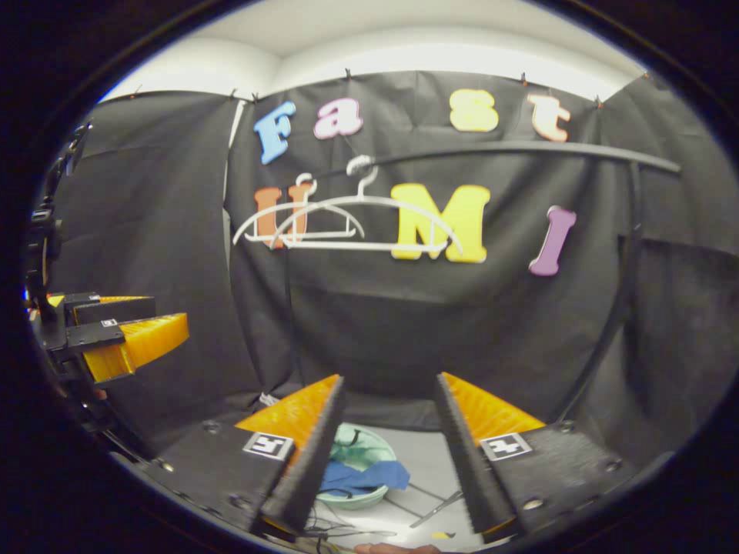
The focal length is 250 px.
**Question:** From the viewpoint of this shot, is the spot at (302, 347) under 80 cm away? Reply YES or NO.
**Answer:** NO

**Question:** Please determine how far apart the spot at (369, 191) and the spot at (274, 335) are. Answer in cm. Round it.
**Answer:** 79 cm

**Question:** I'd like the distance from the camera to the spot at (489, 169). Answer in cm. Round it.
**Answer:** 71 cm

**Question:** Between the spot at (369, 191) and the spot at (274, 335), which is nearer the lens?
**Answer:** the spot at (369, 191)

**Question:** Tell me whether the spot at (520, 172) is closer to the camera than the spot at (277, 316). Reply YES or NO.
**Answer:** YES

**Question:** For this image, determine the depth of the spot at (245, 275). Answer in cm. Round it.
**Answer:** 91 cm

